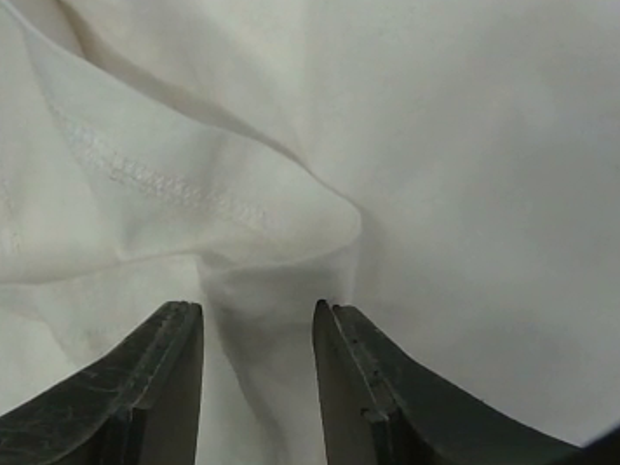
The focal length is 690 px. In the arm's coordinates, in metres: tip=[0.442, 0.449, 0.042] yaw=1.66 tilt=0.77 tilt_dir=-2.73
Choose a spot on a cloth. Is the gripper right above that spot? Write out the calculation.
Cloth: at (253, 63)
Spot straight below the gripper: (257, 298)
Gap right in the image ≈ -0.005 m
Gap up in the image ≈ 0.054 m
Image right, in the arm's axes = (cos(yaw), sin(yaw)) = (cos(1.66), sin(1.66)) = (-0.089, 0.996)
Image up, in the arm's axes = (-sin(yaw), cos(yaw)) = (-0.996, -0.089)
Move = gap right * image right + gap up * image up = -0.005 * (-0.089, 0.996) + 0.054 * (-0.996, -0.089) = (-0.053, -0.010) m
New position = tip + move = (0.442, 0.449) + (-0.053, -0.010) = (0.389, 0.439) m
Length of the move = sqrt((-0.053)^2 + (-0.010)^2) = 0.054 m
Lined up (within 0.02 m)? 0.054 >= 0.02, so no
